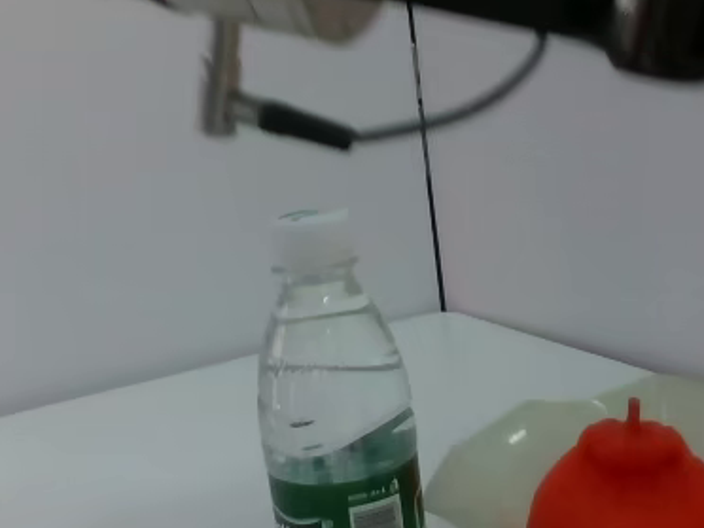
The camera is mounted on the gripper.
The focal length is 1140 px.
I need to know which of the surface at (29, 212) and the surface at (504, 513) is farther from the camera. surface at (29, 212)
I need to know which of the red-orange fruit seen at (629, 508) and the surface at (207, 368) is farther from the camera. surface at (207, 368)
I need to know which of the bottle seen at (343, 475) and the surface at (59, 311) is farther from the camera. surface at (59, 311)
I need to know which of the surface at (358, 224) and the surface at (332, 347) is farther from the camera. surface at (358, 224)
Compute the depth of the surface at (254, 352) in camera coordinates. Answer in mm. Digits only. 926
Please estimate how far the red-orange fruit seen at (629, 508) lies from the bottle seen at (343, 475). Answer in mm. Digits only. 116
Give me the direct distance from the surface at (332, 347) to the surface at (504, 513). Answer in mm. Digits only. 137
